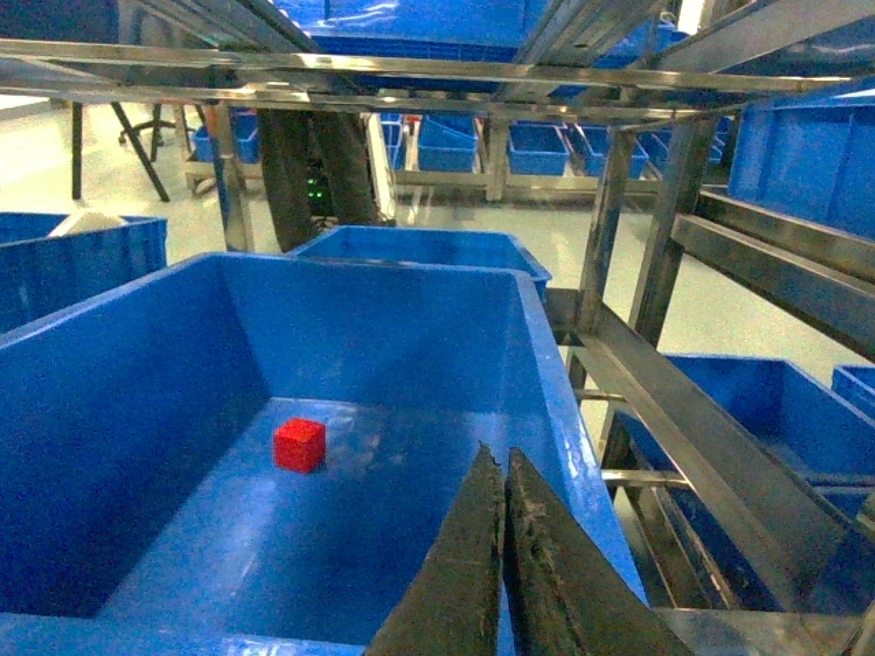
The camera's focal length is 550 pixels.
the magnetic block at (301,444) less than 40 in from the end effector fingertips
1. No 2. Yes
2
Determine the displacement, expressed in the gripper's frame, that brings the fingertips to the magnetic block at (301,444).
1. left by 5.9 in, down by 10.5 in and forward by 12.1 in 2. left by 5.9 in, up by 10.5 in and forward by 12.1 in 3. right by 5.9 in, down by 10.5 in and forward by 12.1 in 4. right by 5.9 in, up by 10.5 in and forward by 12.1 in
1
